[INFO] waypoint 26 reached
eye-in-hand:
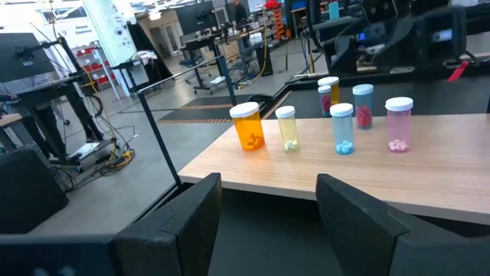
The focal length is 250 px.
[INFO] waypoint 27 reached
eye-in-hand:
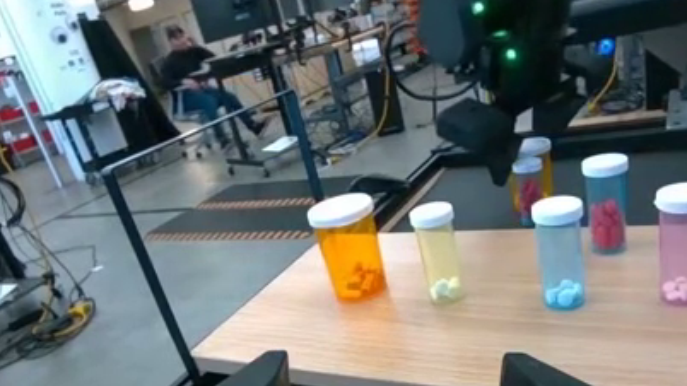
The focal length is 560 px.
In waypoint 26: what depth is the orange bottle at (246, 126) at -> 0.377 metres.
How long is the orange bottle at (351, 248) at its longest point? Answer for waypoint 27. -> 0.076 metres.
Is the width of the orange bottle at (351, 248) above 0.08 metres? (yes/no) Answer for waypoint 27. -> No.
